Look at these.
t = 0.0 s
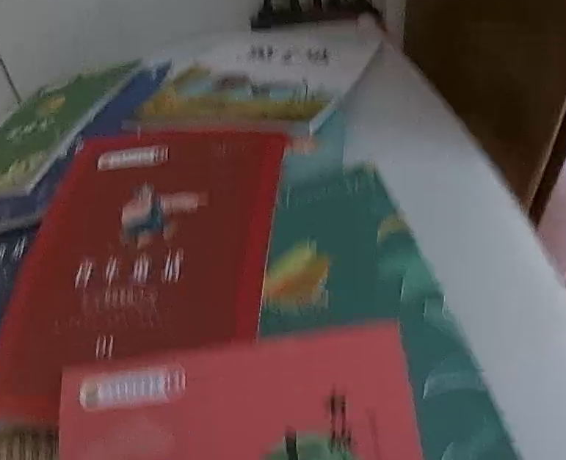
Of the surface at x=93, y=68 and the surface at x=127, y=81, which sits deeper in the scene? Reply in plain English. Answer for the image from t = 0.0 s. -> That would be the surface at x=93, y=68.
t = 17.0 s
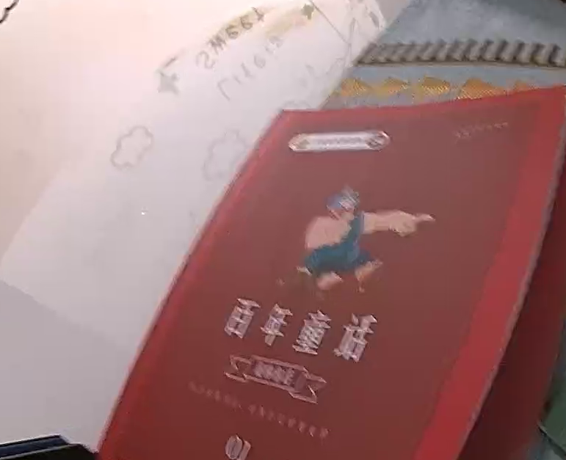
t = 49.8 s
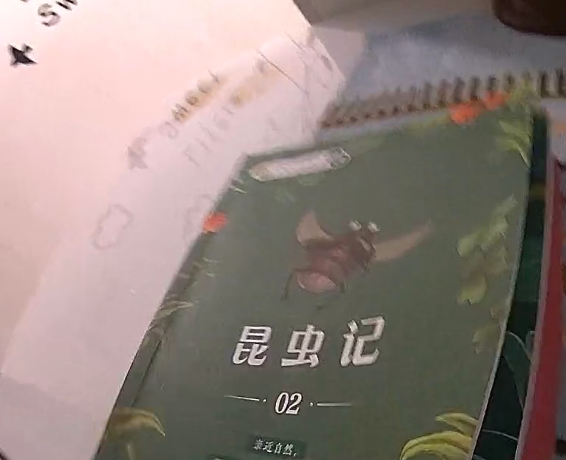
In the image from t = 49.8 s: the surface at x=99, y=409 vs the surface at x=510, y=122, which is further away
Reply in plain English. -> It's the surface at x=99, y=409.
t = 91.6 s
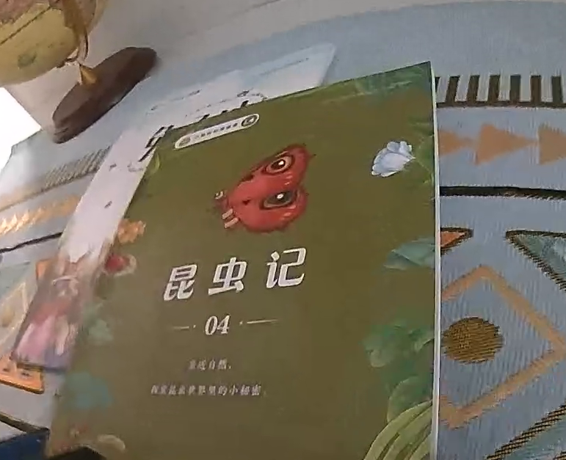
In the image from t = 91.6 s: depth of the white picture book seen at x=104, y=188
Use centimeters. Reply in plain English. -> I'd say 29.7 centimetres.
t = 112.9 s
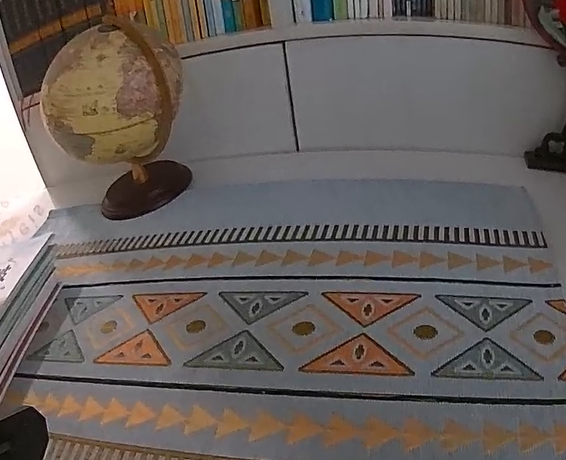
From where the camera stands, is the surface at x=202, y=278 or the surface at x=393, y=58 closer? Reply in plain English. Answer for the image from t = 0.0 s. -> The surface at x=202, y=278 is closer.
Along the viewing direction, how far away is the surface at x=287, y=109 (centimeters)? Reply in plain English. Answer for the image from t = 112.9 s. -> Looks like 63.9 centimetres.
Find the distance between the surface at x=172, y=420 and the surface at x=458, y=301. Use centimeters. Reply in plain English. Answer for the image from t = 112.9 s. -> Roughly 25.3 centimetres.
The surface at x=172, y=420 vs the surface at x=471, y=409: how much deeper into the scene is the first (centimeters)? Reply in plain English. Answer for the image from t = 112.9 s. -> Looks like 4.2 centimetres.
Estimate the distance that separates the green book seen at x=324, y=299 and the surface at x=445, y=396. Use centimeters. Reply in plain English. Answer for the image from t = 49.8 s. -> Around 6.2 centimetres, point to point.
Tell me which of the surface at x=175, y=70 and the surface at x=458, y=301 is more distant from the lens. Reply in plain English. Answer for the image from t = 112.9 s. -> The surface at x=175, y=70 is the more distant one.
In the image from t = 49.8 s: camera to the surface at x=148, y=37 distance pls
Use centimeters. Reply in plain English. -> That's 159.5 centimetres.
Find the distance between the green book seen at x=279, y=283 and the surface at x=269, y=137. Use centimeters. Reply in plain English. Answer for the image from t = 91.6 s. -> About 9.0 centimetres.
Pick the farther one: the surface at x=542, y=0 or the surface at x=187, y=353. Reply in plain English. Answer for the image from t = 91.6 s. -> The surface at x=542, y=0 is further.
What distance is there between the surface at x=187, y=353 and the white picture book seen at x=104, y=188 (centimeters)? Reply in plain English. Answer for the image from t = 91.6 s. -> Just about 17.9 centimetres.
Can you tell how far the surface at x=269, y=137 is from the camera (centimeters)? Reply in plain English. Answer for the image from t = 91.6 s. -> Estimated at 22.4 centimetres.
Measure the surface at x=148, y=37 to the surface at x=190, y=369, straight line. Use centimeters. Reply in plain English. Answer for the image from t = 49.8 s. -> ~171.1 centimetres
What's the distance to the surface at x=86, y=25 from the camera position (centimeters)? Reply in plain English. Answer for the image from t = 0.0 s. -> Approximately 50.5 centimetres.
